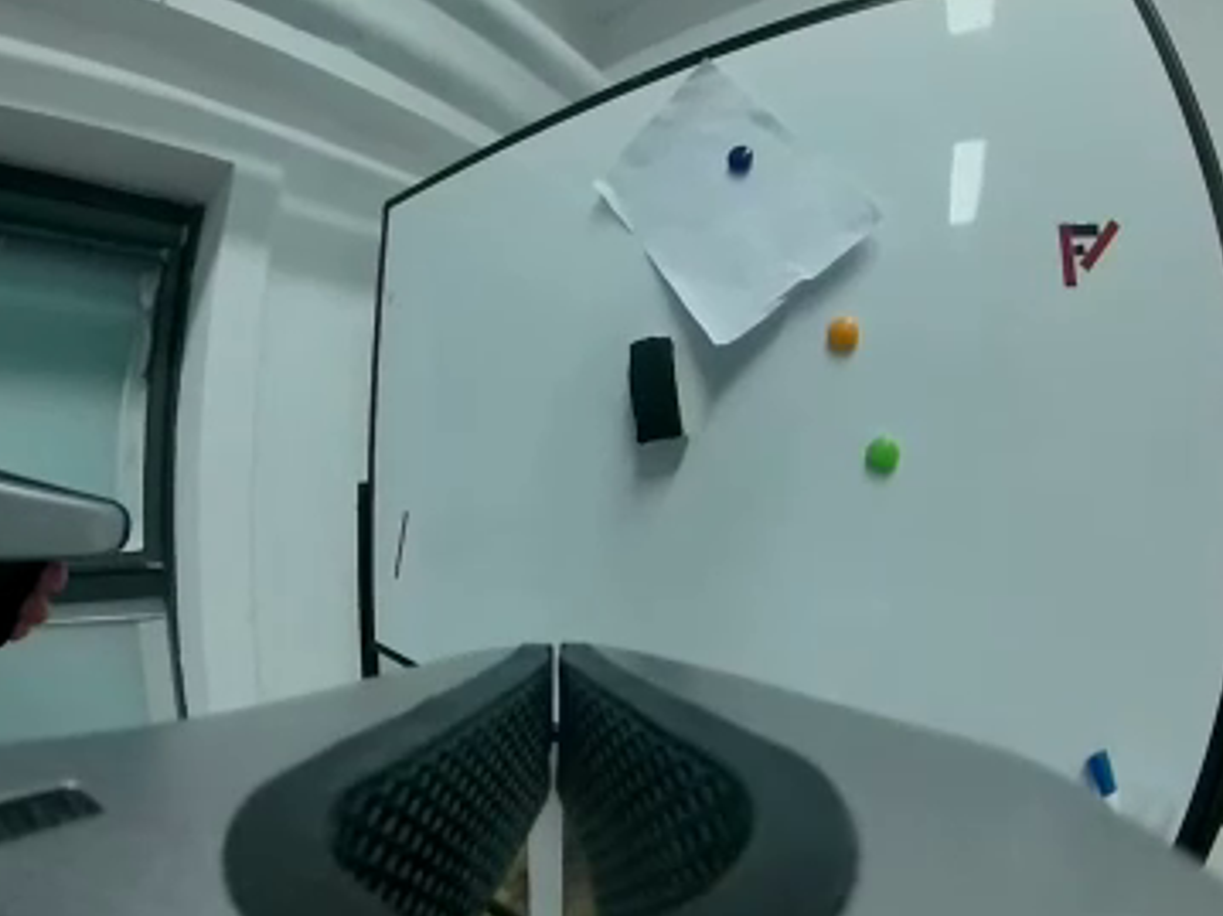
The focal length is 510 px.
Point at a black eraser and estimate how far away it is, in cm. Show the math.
Position in the image: (655, 406)
Edges: (647, 338), (659, 439)
Span in the image = sqrt((659 - 647)^2 + (439 - 338)^2) = 102 px
Real span: about 11.1 cm
Distance from the camera = focal length * real span / span in the image = 510 * 11.1 / 102 = 55.5 cm
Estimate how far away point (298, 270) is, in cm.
104.9
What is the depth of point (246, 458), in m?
0.935
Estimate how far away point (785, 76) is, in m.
0.505
